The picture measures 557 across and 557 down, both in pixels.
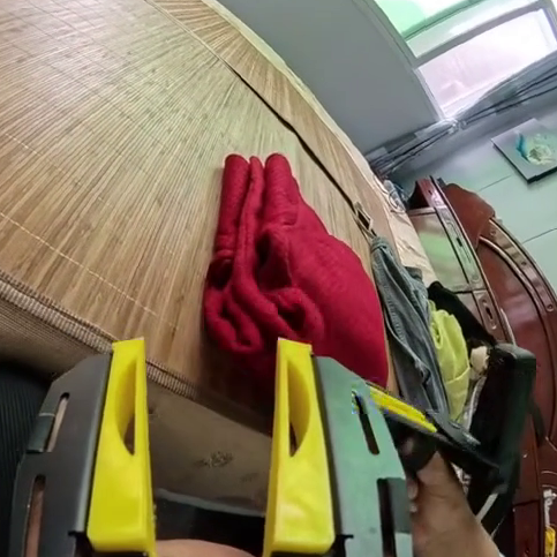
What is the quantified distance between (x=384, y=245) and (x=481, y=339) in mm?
405

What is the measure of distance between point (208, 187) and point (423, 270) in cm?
158.6

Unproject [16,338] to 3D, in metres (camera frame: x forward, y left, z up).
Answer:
(0.166, 0.172, -0.033)

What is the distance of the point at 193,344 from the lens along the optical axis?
0.273 meters

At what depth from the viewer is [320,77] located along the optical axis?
2336 millimetres

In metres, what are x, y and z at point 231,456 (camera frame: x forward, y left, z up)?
(0.294, 0.043, -0.179)

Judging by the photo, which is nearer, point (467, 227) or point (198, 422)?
point (198, 422)

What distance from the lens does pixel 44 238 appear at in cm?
19.5

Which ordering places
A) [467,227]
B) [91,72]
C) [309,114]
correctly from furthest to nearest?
1. [467,227]
2. [309,114]
3. [91,72]

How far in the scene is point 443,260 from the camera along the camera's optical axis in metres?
1.925

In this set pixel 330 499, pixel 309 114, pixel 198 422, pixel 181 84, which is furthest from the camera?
pixel 309 114

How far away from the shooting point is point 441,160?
2749 millimetres

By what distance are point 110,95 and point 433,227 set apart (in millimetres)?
2189

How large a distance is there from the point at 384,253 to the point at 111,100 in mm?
824

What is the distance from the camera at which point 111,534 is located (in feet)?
0.149

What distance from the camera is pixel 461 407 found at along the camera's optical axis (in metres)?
0.775

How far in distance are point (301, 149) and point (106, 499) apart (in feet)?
3.189

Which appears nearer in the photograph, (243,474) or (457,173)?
(243,474)

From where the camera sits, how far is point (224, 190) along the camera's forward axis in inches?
16.88

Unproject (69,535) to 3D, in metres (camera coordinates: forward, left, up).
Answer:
(0.043, 0.042, -0.052)

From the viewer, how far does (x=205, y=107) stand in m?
0.546

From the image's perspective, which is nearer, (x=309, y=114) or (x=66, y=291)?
(x=66, y=291)

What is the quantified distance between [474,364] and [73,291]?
984 millimetres
